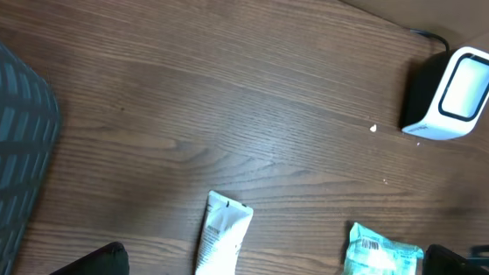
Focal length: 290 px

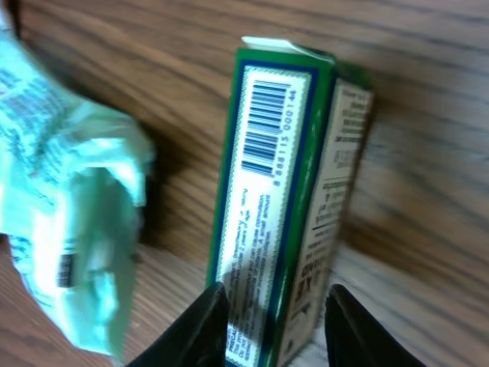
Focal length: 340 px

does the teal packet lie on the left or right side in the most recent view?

Left

